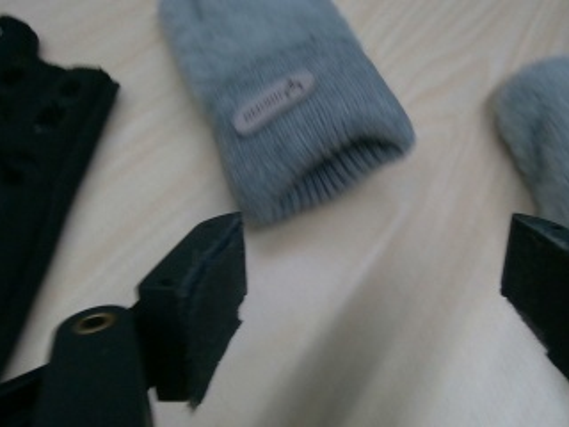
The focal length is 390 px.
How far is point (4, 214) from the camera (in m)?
0.15
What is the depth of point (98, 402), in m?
0.05
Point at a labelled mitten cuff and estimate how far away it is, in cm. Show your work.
Position in the image: (306, 134)
Endpoints: (225, 164), (384, 85)
Span in the image = sqrt((384 - 225)**2 + (164 - 85)**2) = 178 px
Physical span ~ 7.3 cm
Distance from the camera = focal length * physical span / span in the image = 390 * 7.3 / 178 = 16.0 cm
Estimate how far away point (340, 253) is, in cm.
16.7
